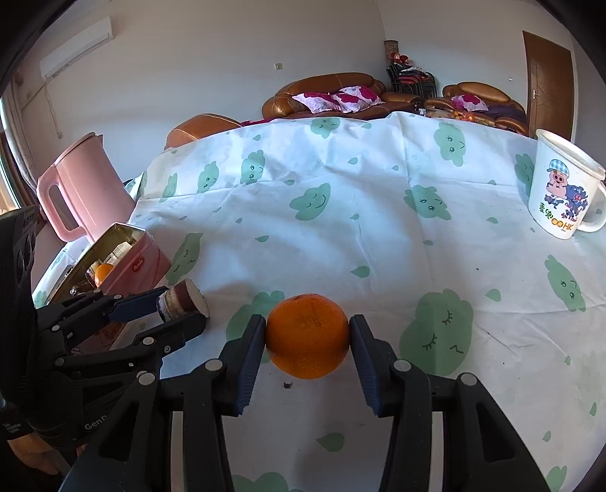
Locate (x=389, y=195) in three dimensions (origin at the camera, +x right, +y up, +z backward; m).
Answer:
(0.087, 0.067, -0.223)

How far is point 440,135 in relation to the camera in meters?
0.23

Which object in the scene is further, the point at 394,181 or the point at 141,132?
the point at 141,132

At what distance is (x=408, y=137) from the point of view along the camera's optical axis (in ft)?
0.81

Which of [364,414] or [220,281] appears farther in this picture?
[220,281]

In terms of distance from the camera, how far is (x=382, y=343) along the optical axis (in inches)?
3.40

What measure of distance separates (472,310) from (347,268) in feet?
0.32

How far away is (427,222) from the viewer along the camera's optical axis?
187 mm

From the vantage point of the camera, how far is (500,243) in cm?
15.4

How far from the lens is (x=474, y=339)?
0.11m

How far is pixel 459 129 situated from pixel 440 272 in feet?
0.74

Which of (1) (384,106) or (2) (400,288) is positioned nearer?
(2) (400,288)

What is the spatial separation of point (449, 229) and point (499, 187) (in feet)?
0.45

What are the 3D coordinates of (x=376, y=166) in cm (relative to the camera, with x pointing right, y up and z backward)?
(8.9, 11.9, -26.8)

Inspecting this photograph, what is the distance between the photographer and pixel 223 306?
0.558 ft

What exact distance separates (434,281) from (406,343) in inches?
1.90

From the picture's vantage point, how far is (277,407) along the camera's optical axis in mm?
112

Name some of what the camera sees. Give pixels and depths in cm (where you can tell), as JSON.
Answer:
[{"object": "orange", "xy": [306, 337], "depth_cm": 10.5}, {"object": "pink kettle", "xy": [83, 189]}, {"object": "worktop", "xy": [378, 246], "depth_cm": 17.9}, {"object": "cartoon mug", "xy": [564, 189]}]
